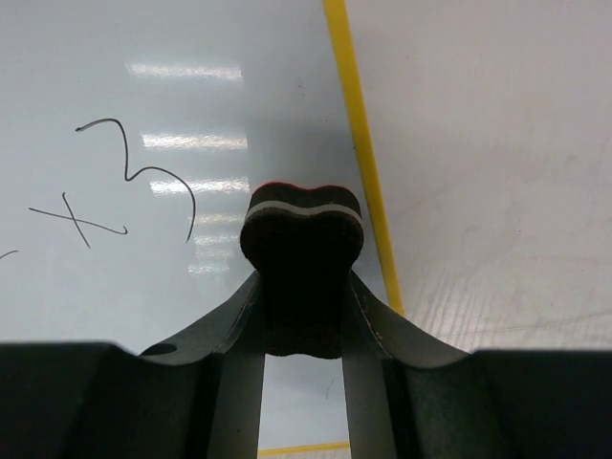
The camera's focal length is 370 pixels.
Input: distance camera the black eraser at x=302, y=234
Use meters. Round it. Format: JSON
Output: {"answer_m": 0.12}
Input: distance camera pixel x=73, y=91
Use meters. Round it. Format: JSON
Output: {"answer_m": 0.32}
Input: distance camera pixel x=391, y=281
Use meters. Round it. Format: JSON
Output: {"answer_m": 0.25}
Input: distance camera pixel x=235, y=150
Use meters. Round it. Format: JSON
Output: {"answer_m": 0.28}
